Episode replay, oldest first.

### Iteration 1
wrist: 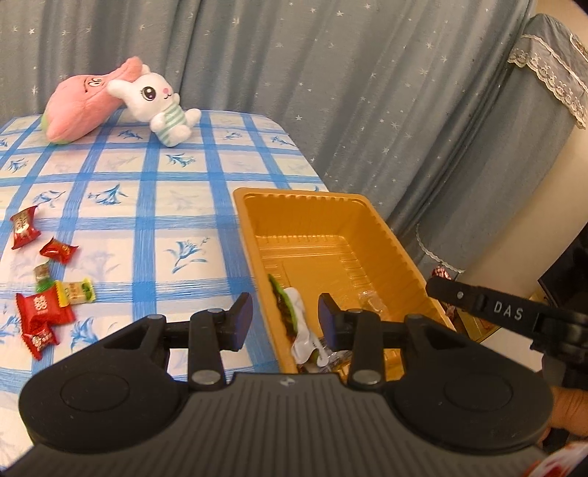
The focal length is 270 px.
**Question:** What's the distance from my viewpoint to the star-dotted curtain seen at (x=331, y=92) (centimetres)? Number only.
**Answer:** 77.3

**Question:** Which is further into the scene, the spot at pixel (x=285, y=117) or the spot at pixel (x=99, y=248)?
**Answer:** spot at pixel (x=285, y=117)

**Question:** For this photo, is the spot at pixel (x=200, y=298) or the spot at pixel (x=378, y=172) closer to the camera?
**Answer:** spot at pixel (x=200, y=298)


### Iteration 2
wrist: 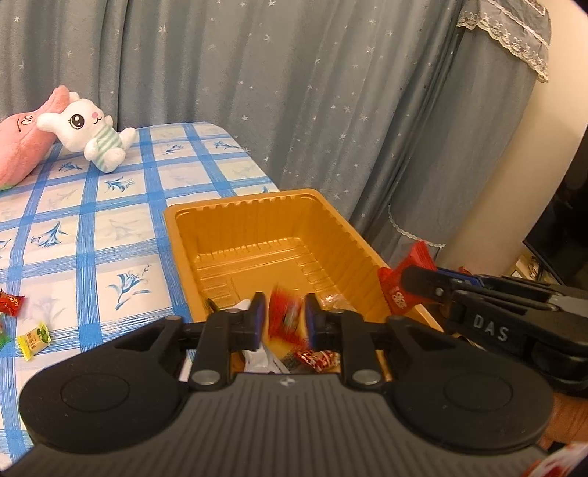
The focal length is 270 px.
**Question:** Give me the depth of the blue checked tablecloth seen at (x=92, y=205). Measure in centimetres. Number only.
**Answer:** 35.1

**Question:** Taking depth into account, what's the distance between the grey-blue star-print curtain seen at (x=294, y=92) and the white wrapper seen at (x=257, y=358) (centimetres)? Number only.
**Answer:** 84.2

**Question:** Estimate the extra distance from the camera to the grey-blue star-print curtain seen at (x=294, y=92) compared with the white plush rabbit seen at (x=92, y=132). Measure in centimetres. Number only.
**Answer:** 47.0

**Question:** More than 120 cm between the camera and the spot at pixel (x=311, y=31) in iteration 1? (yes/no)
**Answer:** No


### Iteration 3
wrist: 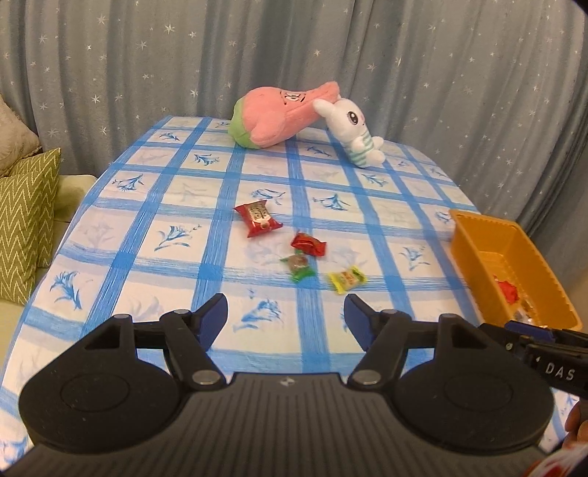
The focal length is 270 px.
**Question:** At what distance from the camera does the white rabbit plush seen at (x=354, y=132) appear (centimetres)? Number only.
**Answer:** 52.1


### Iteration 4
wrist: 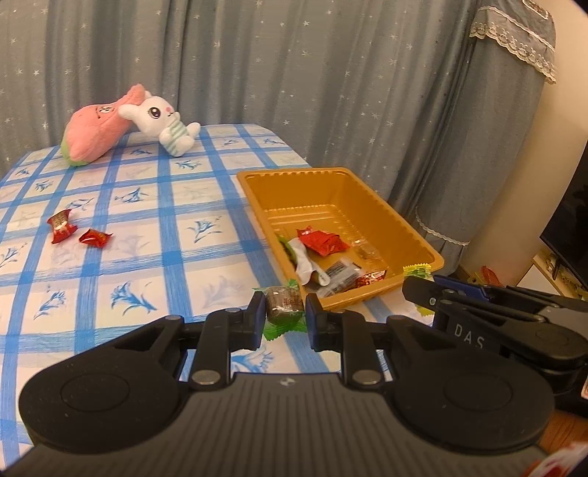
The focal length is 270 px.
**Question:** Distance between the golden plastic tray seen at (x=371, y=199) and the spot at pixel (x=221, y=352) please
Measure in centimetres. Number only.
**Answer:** 40.5

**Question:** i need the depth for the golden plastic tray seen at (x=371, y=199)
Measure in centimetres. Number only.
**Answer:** 43.4

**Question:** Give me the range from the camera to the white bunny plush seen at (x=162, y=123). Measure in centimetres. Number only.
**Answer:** 50.9


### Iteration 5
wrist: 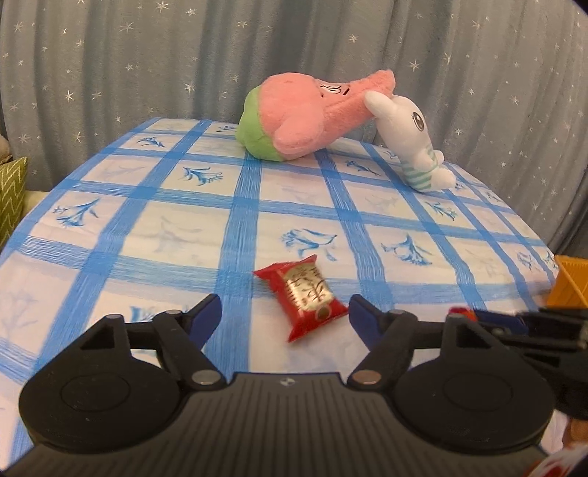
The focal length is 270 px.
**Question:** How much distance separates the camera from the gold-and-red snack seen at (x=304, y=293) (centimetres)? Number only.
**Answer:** 17.6

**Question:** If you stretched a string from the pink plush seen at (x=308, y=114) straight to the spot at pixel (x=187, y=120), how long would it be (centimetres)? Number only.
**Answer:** 32.2

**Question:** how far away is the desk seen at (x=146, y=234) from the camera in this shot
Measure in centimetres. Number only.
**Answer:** 22.5

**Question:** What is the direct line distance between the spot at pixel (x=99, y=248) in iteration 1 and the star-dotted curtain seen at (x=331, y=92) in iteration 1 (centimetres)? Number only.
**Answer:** 76.5

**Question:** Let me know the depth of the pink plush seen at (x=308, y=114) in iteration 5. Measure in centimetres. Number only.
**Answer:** 32.2


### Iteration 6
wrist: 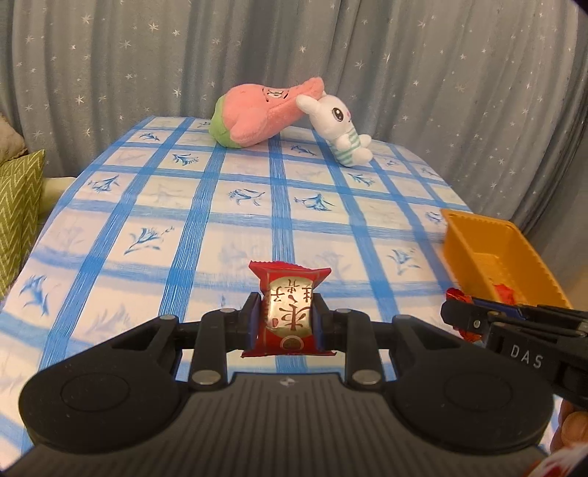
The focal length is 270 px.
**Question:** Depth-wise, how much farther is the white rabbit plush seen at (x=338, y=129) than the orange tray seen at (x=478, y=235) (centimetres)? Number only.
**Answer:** 10.3

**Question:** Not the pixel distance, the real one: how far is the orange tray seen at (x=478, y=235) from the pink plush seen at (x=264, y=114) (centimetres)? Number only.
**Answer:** 44.8

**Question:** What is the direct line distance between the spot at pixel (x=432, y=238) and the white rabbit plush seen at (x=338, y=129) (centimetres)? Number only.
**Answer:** 26.6

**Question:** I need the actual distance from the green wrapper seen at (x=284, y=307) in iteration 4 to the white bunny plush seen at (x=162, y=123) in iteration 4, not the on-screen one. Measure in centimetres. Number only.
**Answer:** 53.1

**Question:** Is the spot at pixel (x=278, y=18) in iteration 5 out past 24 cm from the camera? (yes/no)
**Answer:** Yes

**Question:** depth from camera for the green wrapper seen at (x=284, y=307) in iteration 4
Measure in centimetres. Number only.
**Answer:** 13.3

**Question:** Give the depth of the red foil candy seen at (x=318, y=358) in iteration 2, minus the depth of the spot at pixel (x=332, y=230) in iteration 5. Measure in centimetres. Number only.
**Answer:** -5.5

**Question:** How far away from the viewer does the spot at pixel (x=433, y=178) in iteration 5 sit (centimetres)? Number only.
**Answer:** 36.9

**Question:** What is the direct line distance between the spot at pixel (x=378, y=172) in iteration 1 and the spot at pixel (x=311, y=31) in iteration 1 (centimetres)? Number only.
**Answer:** 65.4

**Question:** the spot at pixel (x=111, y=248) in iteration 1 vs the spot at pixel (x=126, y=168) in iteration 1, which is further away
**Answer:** spot at pixel (x=126, y=168) in iteration 1

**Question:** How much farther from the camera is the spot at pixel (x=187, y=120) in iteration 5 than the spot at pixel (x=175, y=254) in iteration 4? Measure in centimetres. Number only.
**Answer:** 16.9

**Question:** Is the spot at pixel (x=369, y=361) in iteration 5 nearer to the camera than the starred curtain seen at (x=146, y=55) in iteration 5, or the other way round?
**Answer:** spot at pixel (x=369, y=361) in iteration 5

